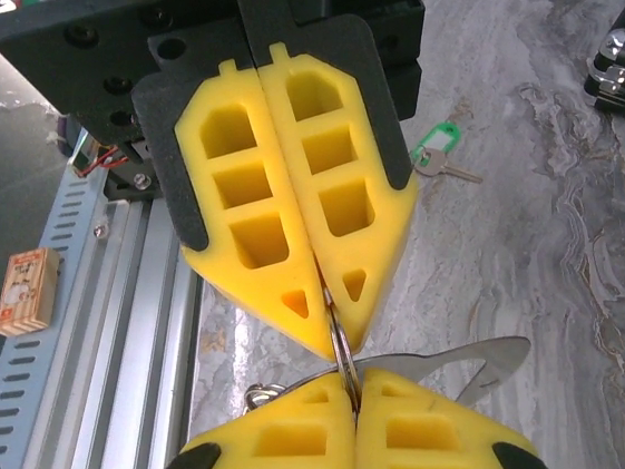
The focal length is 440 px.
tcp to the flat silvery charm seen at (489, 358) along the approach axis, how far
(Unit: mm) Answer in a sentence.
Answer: For the fingertips to be even with the flat silvery charm seen at (489, 358), the arm must advance 132 millimeters.
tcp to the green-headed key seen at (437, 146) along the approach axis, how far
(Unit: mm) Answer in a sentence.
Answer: For the fingertips to be even with the green-headed key seen at (437, 146), the arm must advance 278 millimeters.
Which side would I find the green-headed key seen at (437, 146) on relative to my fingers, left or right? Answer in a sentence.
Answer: With respect to the fingers, the green-headed key seen at (437, 146) is located on the right.
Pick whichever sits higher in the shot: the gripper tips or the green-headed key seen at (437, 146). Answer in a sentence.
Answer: In the shot, the green-headed key seen at (437, 146) appears higher than the gripper tips.
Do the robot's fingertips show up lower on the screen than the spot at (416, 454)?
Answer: No.
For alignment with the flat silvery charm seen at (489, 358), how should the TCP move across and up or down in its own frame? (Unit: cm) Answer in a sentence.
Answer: The in-plane displacement from the gripper axis to the flat silvery charm seen at (489, 358) amounts to 8.2 centimeters right and 10.8 centimeters down.
